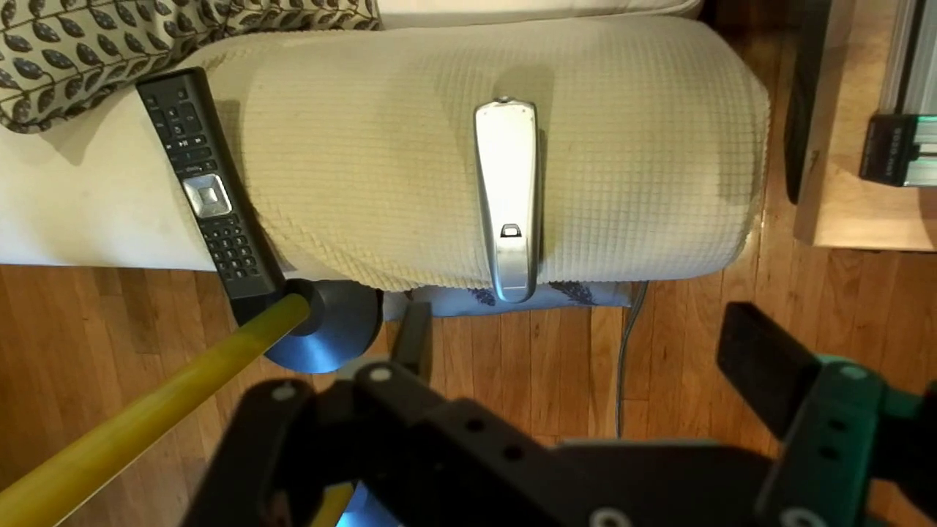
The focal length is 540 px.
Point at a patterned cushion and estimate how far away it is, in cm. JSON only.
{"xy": [83, 46], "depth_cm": 43.0}
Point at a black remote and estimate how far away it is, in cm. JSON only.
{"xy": [173, 92], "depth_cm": 40.0}
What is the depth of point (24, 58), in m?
0.407
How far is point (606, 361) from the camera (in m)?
1.117
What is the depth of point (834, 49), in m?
0.326
